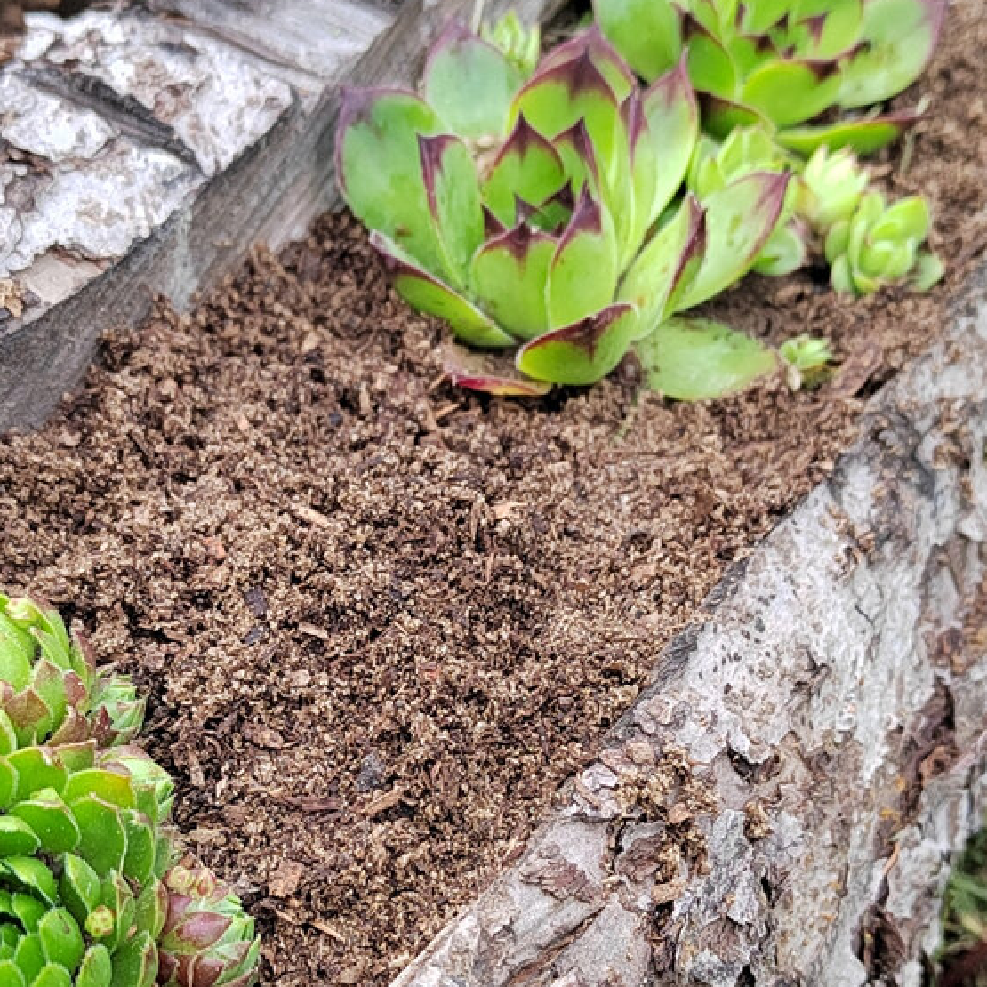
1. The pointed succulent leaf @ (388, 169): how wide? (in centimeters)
1.7
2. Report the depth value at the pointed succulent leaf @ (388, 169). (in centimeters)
39.7
